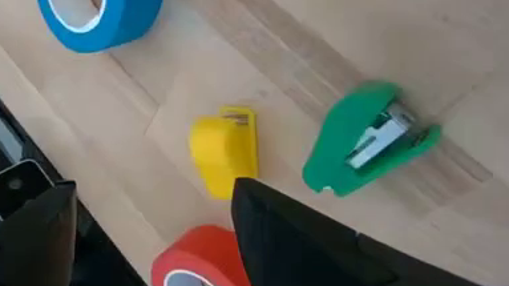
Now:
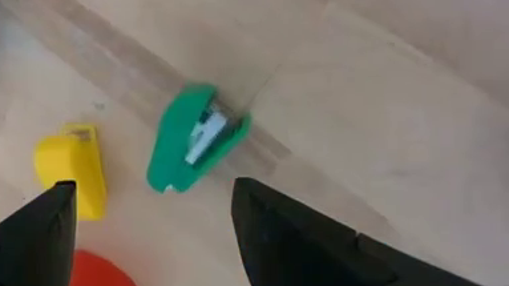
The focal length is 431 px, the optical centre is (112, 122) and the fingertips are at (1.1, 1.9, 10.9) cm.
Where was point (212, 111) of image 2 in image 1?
[391, 116]
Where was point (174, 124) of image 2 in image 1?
[342, 123]
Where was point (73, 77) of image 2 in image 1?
[238, 60]
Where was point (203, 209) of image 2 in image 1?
[365, 217]
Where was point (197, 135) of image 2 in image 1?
[368, 138]
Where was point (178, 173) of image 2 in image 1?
[340, 176]
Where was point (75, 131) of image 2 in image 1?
[233, 114]
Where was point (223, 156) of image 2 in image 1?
[399, 166]
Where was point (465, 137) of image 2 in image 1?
out of view
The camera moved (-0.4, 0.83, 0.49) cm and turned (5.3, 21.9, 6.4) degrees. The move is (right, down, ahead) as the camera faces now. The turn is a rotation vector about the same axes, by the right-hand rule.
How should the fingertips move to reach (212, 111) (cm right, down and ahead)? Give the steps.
In image 1: (391, 116)
Lens distortion: small
Without the rotation = (391, 116) rotated by (-5.3, -21.9, -6.4) degrees = (196, 136)
Disparity in y = 136 - 111 = 25 px
Pixels from centre = 136 - 122 = 14 px
Depth = (focal length · move down - pixels from centre · move ahead) / disparity = (431 · 0.83 - 14 · 0.49) / 25 = (357.73 - 6.86) / 25 = 350.87 / 25 = 14.0 cm
Right of the camera = (x - centre x) · depth / focal length = (212 - 112) · 14.0 / 431 = 3.2 cm
Down from the camera = (y - centre y) · depth / focal length = (111 - 122) · 14.0 / 431 = -0.4 cm
Offset = (right, down, depth) - fingertips = (3.2, -0.4, 14.0) - (1.1, 1.9, 10.9) = (2.1, -2.3, 3.1) cm
Between the fingers? no
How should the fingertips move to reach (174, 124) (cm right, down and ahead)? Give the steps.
In image 1: (342, 123)
Lens distortion: small
Without the rotation = (342, 123) rotated by (-5.3, -21.9, -6.4) degrees = (160, 147)
Disparity in y = 147 - 124 = 23 px
Pixels from centre = 147 - 122 = 25 px
Depth = (focal length · move down - pixels from centre · move ahead) / disparity = (431 · 0.83 - 25 · 0.49) / 23 = (357.73 - 12.25) / 23 = 345.48 / 23 = 15.0 cm
Right of the camera = (x - centre x) · depth / focal length = (174 - 112) · 15.0 / 431 = 2.2 cm
Down from the camera = (y - centre y) · depth / focal length = (124 - 122) · 15.0 / 431 = 0.1 cm
Offset = (right, down, depth) - fingertips = (2.2, 0.1, 15.0) - (1.1, 1.9, 10.9) = (1.1, -1.8, 4.1) cm
Between the fingers? no
